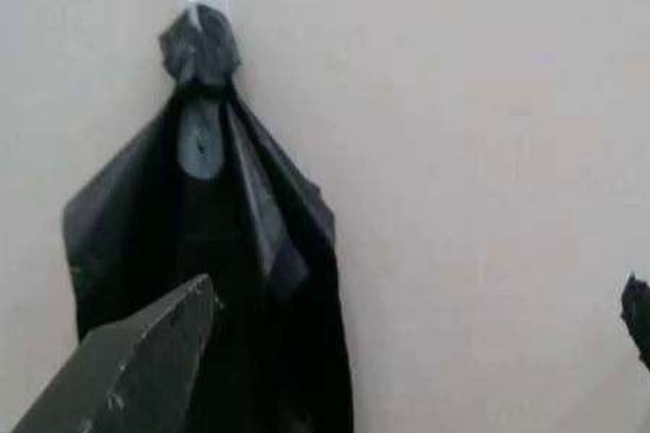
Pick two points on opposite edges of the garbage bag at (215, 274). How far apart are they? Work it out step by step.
Real size ≈ 25.1 cm
Edge pixels: (73, 289), (336, 262)
Size in pixels = √((336 - 73)² + (289 - 262)²) = 264 px
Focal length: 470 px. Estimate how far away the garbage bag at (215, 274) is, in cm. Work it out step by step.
Distance from the camera = focal length × real size / size in pixels = 470 × 25.1 / 264 = 44.7 cm
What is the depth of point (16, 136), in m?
0.51
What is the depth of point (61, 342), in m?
0.56
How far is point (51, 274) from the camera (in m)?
0.54
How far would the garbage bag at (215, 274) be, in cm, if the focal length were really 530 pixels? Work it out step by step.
Distance from the camera = focal length × real size / size in pixels = 530 × 25.1 / 264 = 50.4 cm
